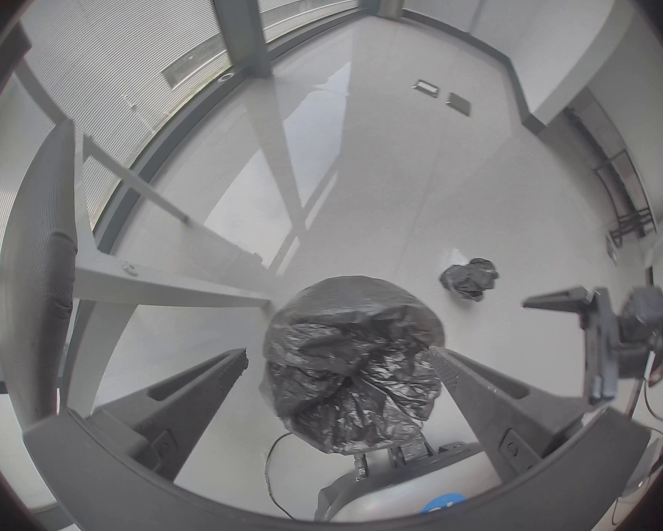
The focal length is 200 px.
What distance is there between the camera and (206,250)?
48.4 centimetres

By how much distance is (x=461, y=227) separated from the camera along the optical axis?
0.52 metres

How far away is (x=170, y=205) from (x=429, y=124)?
91.4 cm

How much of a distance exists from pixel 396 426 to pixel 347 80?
3.580 feet

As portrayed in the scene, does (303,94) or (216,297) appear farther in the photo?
(303,94)

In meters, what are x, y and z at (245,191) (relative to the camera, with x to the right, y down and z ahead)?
(-0.251, -0.214, 0.519)

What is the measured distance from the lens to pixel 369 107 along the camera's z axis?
23.62 inches

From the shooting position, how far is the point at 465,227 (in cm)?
52.1

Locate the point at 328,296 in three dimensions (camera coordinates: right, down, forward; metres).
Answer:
(-0.004, 0.038, 0.239)

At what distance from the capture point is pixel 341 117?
1.914 feet

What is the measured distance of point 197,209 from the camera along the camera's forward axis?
504 mm

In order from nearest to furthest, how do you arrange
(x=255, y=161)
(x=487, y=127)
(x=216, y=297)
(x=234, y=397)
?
1. (x=216, y=297)
2. (x=234, y=397)
3. (x=255, y=161)
4. (x=487, y=127)

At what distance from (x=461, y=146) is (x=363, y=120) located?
0.39m

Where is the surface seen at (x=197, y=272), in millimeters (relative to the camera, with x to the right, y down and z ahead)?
(-366, 23, 472)

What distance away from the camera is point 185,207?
504 mm

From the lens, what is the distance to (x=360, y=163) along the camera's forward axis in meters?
0.55

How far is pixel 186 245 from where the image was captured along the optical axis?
48.3cm

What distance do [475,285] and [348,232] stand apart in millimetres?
325

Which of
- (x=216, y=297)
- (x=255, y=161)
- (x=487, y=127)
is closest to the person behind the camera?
(x=216, y=297)

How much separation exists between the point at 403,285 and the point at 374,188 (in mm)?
284

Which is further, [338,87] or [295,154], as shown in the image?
[338,87]

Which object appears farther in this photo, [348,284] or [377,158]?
[377,158]

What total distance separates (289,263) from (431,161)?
56.1 cm
